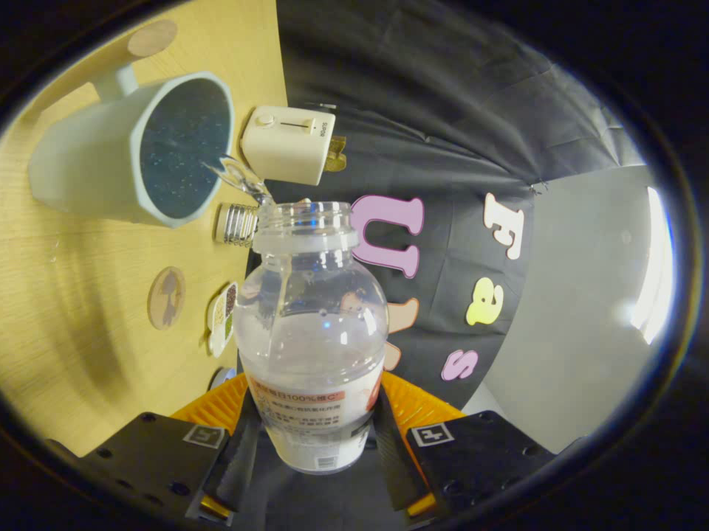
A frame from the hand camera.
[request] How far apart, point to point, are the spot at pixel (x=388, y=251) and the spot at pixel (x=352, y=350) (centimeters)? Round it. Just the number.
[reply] 78
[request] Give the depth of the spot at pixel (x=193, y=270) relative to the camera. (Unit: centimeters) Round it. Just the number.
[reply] 27
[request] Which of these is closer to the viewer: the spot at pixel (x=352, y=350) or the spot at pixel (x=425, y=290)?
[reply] spot at pixel (x=352, y=350)
